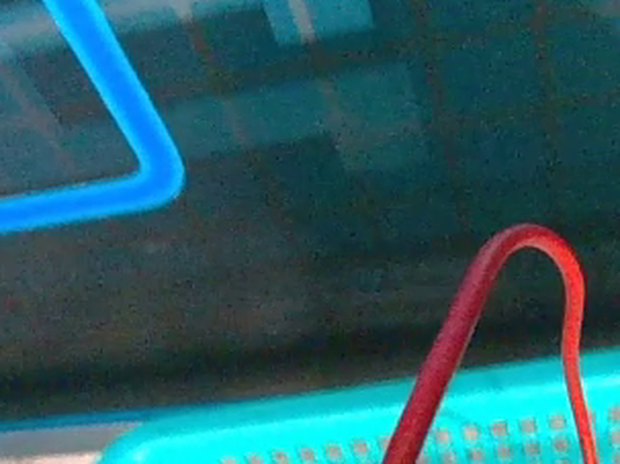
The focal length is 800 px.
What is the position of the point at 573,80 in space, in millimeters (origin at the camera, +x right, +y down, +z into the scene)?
(91, -52, 277)

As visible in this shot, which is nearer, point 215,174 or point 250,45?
point 250,45

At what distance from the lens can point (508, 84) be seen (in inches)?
11.09

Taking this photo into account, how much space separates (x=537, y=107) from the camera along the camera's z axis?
287 mm

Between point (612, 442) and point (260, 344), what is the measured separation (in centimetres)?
18.7

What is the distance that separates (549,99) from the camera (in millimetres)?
284

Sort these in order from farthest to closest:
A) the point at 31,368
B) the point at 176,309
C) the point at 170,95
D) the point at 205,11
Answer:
1. the point at 31,368
2. the point at 176,309
3. the point at 170,95
4. the point at 205,11

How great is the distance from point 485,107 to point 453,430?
0.118 metres

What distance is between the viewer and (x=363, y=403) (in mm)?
289

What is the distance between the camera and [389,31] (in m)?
0.271

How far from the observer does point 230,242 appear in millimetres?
356

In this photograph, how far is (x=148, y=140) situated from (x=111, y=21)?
5.2 centimetres

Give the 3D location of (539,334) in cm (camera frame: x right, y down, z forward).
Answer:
(11.2, 5.0, 38.3)

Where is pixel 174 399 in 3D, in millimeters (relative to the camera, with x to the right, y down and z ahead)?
(-78, 98, 463)

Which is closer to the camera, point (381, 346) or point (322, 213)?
point (322, 213)

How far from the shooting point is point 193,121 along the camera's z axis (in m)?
0.308

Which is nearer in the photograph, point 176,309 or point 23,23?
point 23,23

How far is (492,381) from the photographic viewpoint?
0.279 meters

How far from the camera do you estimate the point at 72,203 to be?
347 millimetres

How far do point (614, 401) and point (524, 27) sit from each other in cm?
13.1

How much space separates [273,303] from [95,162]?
109 mm

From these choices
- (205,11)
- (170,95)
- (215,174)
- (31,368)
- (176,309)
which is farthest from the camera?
(31,368)
